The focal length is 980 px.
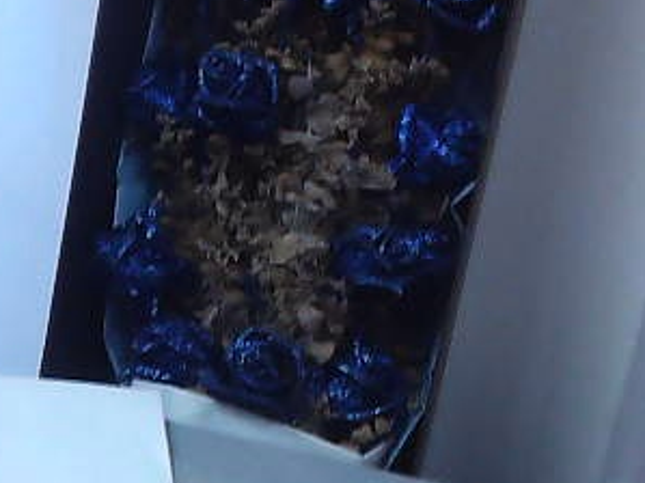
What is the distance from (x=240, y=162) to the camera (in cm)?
52.7

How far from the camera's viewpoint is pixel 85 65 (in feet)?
2.140

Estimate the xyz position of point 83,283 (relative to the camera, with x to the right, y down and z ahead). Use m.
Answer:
(-0.128, 0.022, 0.514)

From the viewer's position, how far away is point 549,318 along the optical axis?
2.054ft

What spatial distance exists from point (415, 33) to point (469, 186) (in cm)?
8.8

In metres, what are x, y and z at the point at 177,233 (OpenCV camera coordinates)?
(-0.078, -0.004, 0.524)

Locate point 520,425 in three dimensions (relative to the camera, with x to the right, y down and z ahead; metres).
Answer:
(0.127, 0.119, 0.640)

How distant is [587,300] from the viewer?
62.0cm

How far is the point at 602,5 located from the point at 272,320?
0.267 metres

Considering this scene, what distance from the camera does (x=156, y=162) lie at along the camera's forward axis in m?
0.531

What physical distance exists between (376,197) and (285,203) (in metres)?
0.047

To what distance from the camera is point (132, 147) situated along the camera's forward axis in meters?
0.532

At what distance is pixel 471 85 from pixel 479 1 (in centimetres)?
4.0

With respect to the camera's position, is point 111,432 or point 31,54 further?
point 31,54

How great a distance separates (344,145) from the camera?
52.1cm

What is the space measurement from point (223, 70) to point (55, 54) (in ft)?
0.596

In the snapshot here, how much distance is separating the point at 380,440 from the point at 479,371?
0.527 feet

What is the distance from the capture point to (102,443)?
30.5cm

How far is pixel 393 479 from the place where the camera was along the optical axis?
32.1 cm

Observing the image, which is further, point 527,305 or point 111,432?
point 527,305
